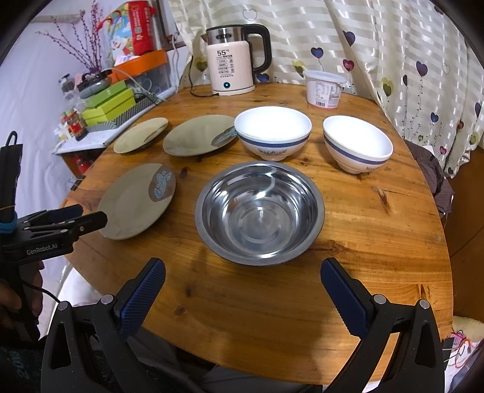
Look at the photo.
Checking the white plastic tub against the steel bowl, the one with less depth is the steel bowl.
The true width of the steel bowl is 4.9 inches.
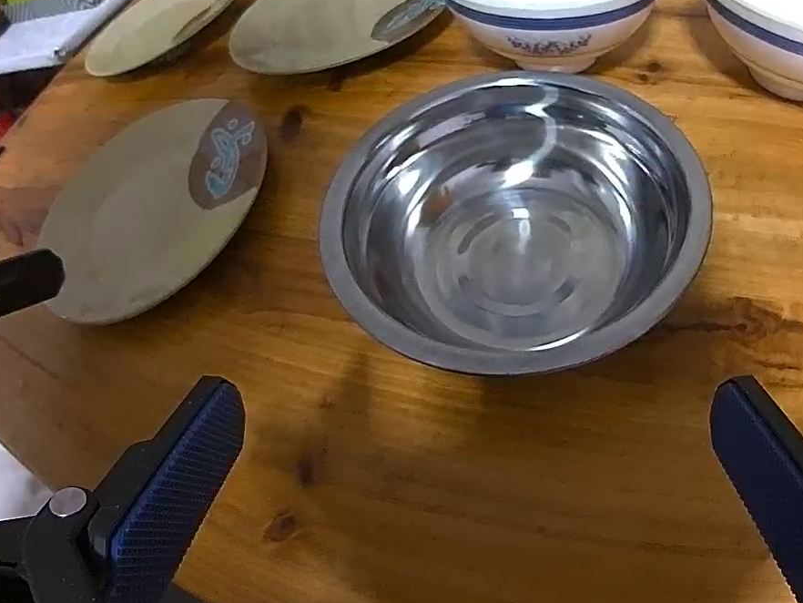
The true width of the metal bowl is 4.9 inches.
